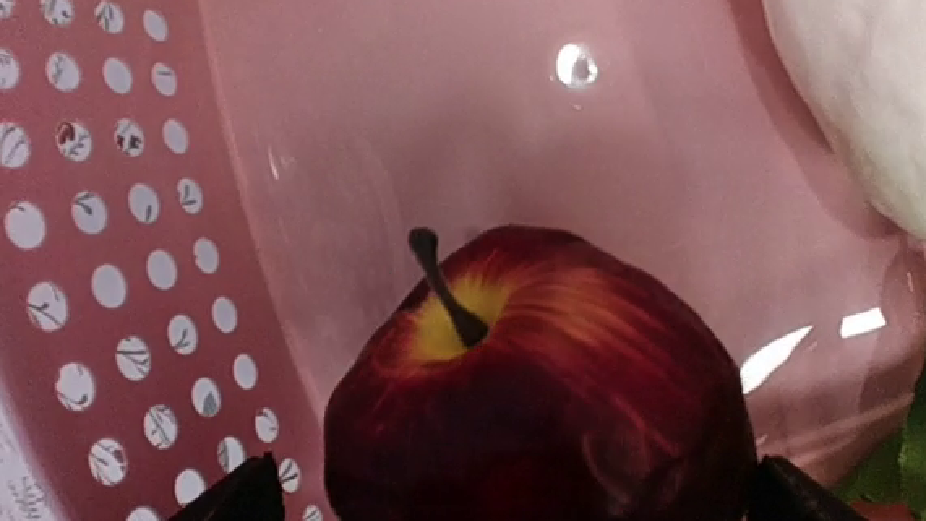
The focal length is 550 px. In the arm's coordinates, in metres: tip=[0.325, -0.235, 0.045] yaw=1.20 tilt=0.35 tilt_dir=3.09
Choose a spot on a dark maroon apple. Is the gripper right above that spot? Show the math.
Dark maroon apple: at (535, 434)
Going straight down, the gripper lands at: (515, 495)
Error right in the image ≈ 0.005 m
Error up in the image ≈ 0.025 m
Image right, in the arm's axes = (cos(yaw), sin(yaw)) = (cos(1.20), sin(1.20)) = (0.362, 0.932)
Image up, in the arm's axes = (-sin(yaw), cos(yaw)) = (-0.932, 0.362)
Move = error right * image right + error up * image up = 0.005 * (0.362, 0.932) + 0.025 * (-0.932, 0.362) = (-0.021, 0.014) m
Target = tip + move = (0.325, -0.235) + (-0.021, 0.014) = (0.304, -0.221) m
Distance to move = sqrt((-0.021)^2 + 0.014^2) = 0.025 m
Lined up (within 0.02 m)? 0.025 >= 0.02, so no
